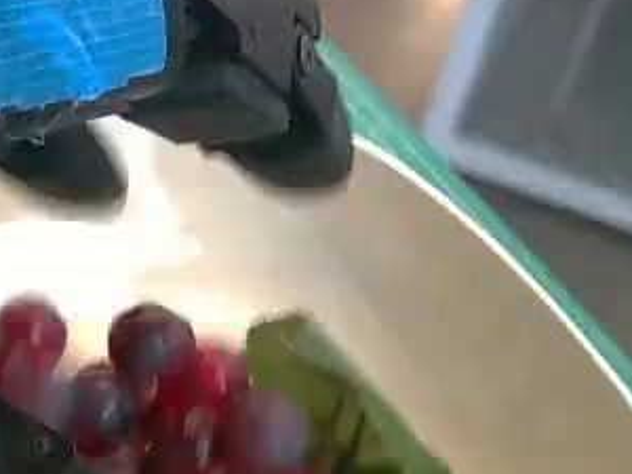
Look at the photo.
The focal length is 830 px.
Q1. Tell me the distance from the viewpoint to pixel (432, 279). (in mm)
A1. 272

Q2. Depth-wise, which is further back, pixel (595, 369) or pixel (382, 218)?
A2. pixel (382, 218)

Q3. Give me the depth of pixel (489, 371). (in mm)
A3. 254

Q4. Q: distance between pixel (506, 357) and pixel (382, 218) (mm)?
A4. 62

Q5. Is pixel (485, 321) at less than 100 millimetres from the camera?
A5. nope

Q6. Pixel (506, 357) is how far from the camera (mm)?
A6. 253

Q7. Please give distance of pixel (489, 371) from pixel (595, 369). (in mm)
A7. 30

